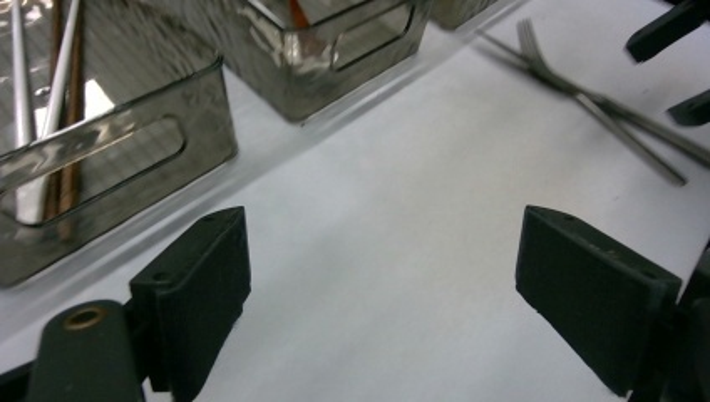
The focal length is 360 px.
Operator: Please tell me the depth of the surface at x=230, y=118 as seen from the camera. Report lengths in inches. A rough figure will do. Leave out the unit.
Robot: 9
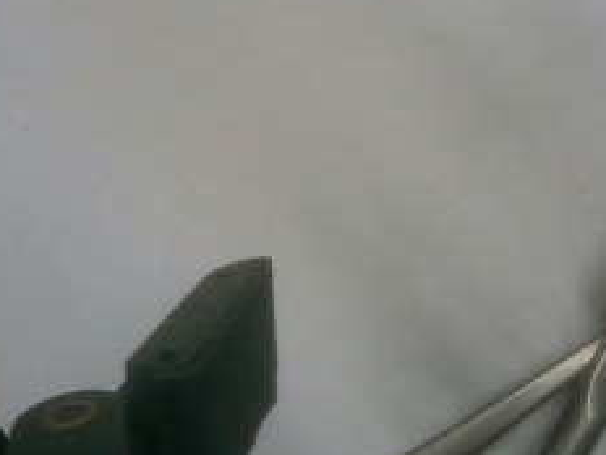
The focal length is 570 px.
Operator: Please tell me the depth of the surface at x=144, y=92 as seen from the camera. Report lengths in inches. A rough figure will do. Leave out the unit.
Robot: 7
